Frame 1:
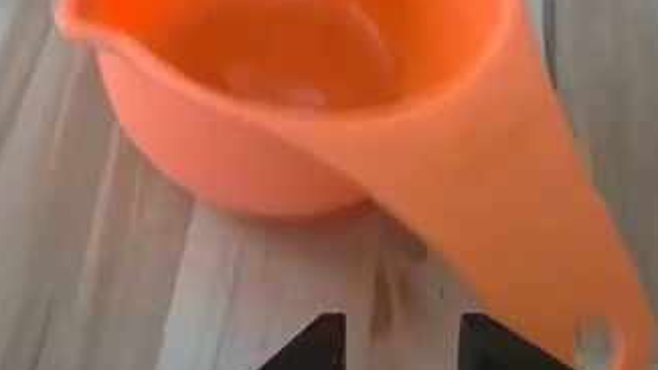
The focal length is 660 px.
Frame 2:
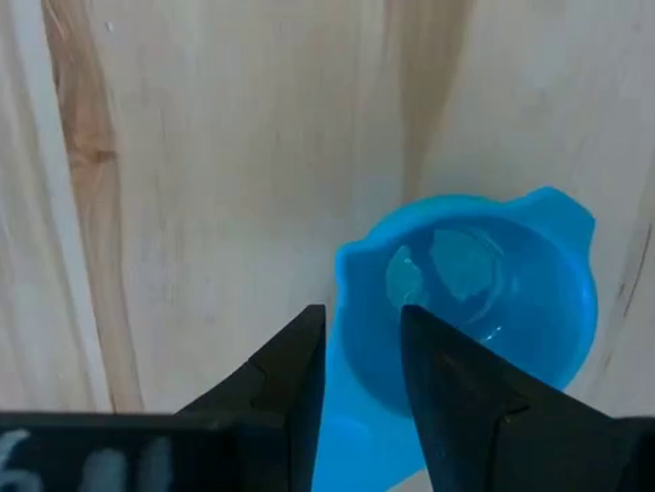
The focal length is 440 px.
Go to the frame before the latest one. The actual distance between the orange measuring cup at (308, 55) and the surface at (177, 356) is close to 8 centimeters.
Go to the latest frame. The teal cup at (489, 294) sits 14 centimeters from the camera.
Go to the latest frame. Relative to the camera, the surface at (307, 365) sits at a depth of 7 centimeters.
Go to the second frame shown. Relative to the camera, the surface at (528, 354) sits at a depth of 13 centimeters.
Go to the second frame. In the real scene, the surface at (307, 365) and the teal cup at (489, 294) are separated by 8 centimeters, point to point.
